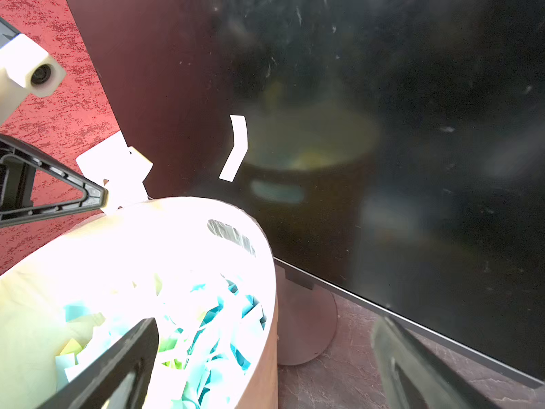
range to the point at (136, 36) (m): 0.272
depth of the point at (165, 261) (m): 0.330
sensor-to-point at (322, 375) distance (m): 0.391
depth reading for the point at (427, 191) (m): 0.191
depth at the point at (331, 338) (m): 0.429
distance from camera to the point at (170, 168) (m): 0.386
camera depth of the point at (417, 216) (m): 0.206
